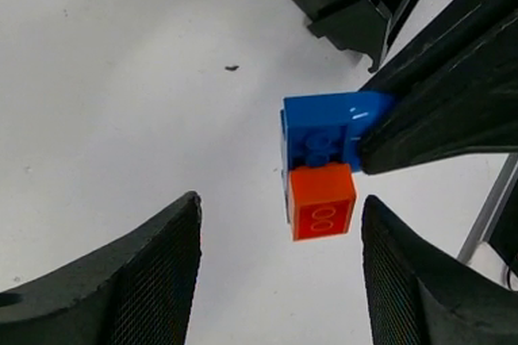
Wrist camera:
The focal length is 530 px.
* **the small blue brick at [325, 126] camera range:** 13 centimeters
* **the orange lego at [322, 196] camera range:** 13 centimeters
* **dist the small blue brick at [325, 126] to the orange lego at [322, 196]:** 2 centimeters
